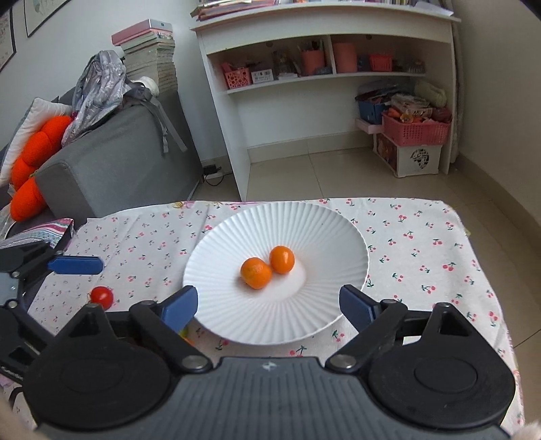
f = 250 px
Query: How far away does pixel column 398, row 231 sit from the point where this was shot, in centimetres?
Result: I'd say 32 centimetres.
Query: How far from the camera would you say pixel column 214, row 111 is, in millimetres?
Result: Pixel column 214, row 111 sits about 1156 millimetres away.
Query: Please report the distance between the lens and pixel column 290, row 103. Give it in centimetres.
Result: Its depth is about 118 centimetres.
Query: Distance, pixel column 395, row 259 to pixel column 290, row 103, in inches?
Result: Straight line: 45 inches.
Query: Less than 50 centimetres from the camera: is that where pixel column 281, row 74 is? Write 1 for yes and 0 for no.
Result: 0
